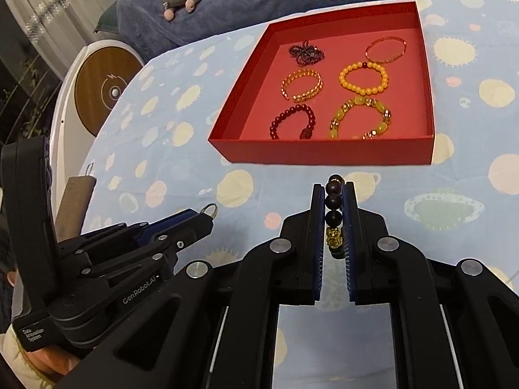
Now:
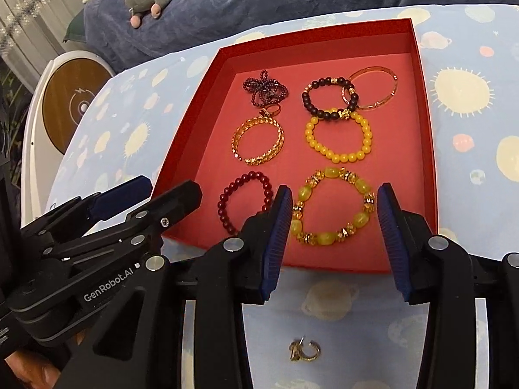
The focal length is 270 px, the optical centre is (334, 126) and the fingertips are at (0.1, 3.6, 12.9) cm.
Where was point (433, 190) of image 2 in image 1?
[431, 110]
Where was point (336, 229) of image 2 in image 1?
[363, 134]
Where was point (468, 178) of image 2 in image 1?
[458, 103]
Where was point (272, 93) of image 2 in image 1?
[312, 55]
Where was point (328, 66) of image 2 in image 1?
[354, 37]
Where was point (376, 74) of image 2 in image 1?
[390, 41]
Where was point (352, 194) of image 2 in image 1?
[374, 113]
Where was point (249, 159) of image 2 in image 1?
[296, 95]
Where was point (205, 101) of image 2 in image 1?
[258, 62]
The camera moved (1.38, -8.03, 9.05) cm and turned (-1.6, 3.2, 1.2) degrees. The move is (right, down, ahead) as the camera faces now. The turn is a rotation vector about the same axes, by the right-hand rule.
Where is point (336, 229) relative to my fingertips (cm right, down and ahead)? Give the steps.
Match in image 1: (363, 134)
Lens distortion: small
Without the rotation = (363, 134) rotated by (1.6, -3.2, -1.2) degrees = (348, 126)
Shift in y = 126 - 229 = -103 px
Pixels from centre = 126 - 126 = 0 px
Depth = (focal length * move down - pixels from centre * move ahead) / shift = (270 * (-8.03) - 0 * 9.05) / (-103) = (-2168.1 - 0) / (-103) = -2168.1 / (-103) = 21.0 cm
Right of the camera ~ 0.2 cm
Down from the camera ~ 8.5 cm
Offset = (right, down, depth) - fingertips = (0.2, 8.5, 21.0) - (0.1, 3.6, 12.9) = (0.1, 4.9, 8.1) cm
Between the fingers? no
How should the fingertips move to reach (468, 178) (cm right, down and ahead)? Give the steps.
Match in image 1: (458, 103)
Lens distortion: too large to triangulate
Depth ~ 20.1 cm
Right of the camera ~ 11.1 cm
Down from the camera ~ 4.3 cm
Offset = (right, down, depth) - fingertips = (11.1, 4.3, 20.1) - (0.1, 3.6, 12.9) = (11.0, 0.7, 7.2) cm
Between the fingers? no
